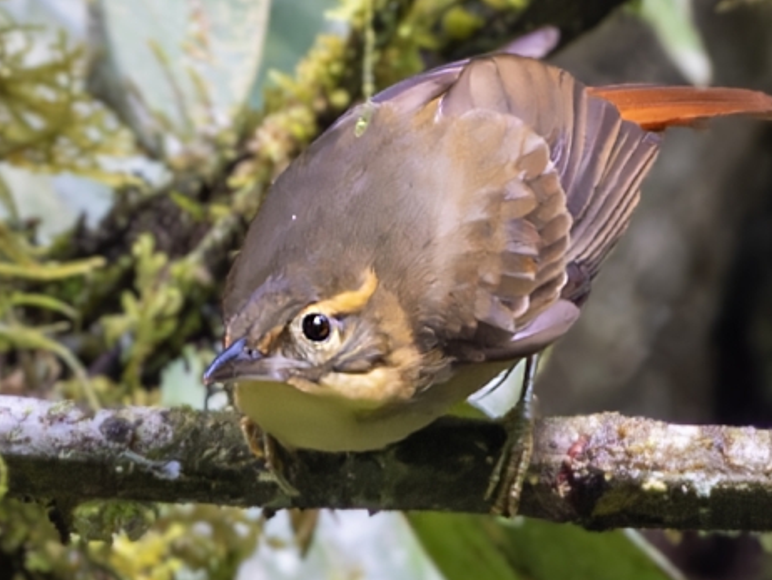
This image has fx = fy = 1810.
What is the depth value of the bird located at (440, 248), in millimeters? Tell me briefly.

The distance between the lens and the bird located at (440, 248) is 326 mm.

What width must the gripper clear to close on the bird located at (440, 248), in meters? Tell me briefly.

The breadth of the bird located at (440, 248) is about 0.070 m.

